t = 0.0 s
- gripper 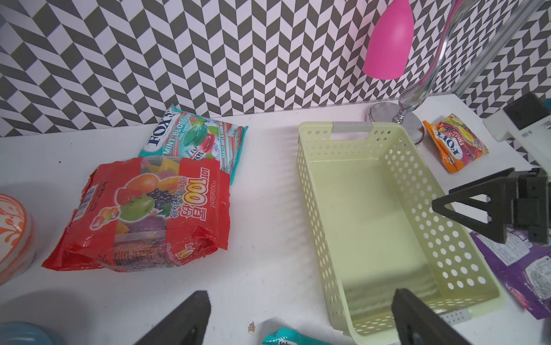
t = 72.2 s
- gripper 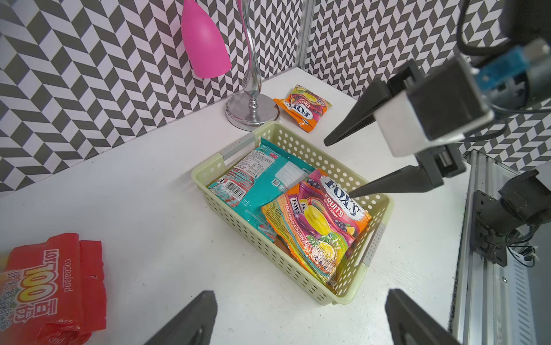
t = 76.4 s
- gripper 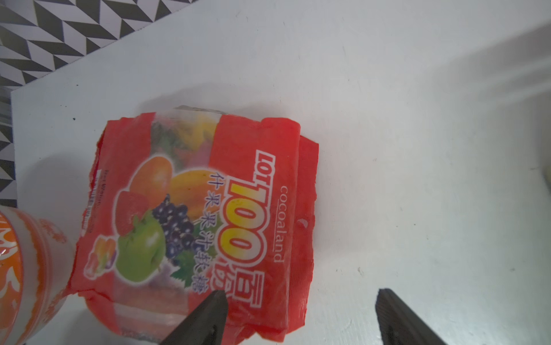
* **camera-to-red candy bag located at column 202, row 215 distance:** 11.6 cm
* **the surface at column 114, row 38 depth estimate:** 23.4 cm
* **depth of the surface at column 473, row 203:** 14.3 cm
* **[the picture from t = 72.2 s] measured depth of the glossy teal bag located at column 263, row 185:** 34.5 cm
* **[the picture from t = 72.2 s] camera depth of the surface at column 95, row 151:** 40.4 cm
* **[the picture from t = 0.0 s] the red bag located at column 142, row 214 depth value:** 23.9 cm
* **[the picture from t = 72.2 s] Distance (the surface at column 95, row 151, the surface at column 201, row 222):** 28.3 cm
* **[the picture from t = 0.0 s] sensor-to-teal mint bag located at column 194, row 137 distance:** 36.3 cm
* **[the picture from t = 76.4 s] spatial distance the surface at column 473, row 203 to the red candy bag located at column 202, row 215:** 19.1 cm
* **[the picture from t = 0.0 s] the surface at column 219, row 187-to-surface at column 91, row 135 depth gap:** 6.8 cm
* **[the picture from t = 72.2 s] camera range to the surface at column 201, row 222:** 35.2 cm
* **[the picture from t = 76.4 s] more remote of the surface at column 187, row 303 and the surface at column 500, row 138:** The surface at column 500, row 138
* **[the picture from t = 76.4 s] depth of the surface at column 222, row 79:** 20.0 cm
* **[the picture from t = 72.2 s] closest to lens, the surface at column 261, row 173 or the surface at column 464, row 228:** The surface at column 261, row 173
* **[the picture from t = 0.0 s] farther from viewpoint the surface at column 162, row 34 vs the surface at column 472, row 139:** The surface at column 472, row 139
